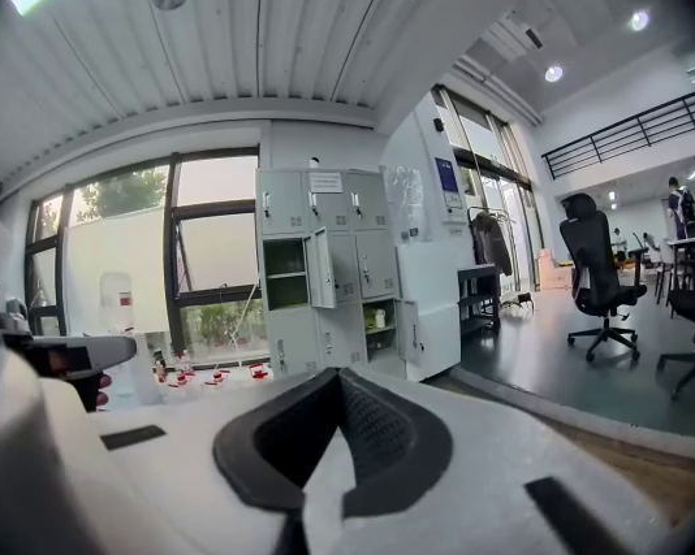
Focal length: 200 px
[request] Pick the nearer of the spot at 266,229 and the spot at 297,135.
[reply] The spot at 266,229
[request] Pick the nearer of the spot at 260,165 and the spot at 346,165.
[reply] The spot at 260,165
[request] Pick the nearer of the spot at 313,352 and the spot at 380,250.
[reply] The spot at 313,352
